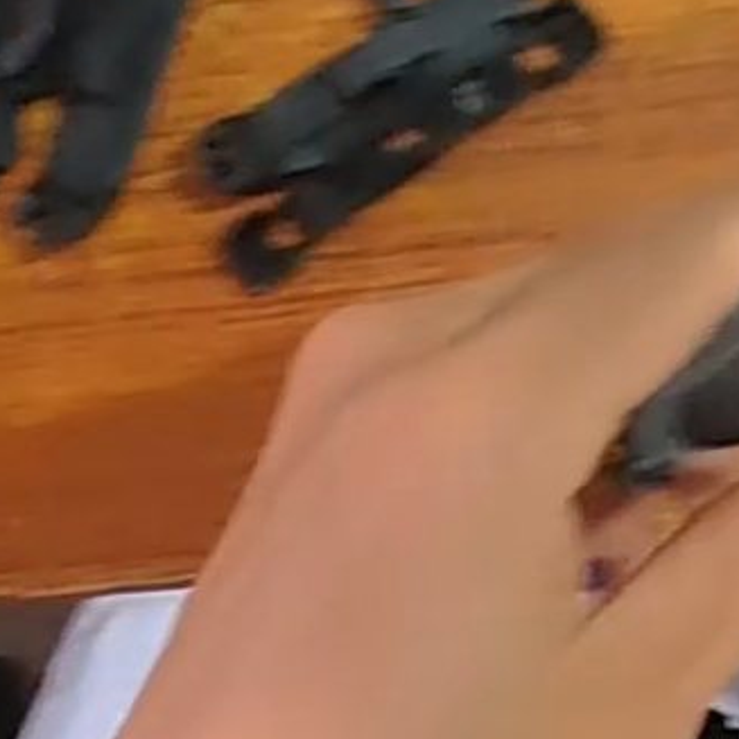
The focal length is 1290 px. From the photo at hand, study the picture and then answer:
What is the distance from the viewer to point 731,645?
15.5 cm

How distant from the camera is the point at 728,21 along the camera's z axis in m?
0.263

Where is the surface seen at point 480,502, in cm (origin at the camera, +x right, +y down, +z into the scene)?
(1.2, 1.5, 14.4)

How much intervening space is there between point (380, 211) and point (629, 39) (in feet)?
0.201

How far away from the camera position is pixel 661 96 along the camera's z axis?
263mm

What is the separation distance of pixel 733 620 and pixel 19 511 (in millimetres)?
163

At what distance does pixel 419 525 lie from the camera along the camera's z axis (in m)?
0.145

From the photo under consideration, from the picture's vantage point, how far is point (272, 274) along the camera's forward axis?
0.870 feet

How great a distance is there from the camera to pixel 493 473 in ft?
0.471

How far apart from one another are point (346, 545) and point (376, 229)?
0.129m

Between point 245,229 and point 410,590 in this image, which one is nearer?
point 410,590

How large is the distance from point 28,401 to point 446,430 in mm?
149

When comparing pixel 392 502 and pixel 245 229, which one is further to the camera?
pixel 245 229

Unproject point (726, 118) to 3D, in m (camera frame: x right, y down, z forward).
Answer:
(0.072, -0.051, 0.263)

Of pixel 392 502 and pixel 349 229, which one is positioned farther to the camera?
pixel 349 229

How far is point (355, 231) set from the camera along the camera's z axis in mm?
265

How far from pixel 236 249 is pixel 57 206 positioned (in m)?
0.037

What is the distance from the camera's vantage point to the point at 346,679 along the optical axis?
0.146 m

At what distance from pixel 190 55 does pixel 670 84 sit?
10.0 cm

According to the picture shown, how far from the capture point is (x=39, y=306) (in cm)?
27.2

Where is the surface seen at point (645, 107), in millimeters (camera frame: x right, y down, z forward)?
(56, -53, 263)
